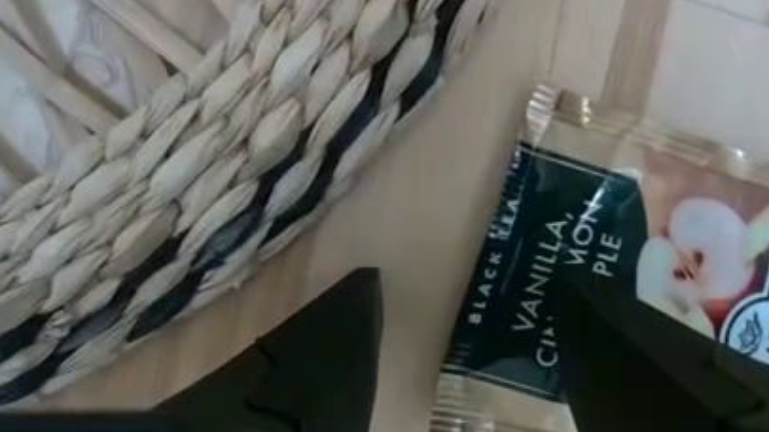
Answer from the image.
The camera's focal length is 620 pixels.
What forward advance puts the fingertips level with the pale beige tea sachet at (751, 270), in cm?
0.8cm
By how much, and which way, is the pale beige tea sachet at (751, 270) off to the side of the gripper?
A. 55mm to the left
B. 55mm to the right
B.
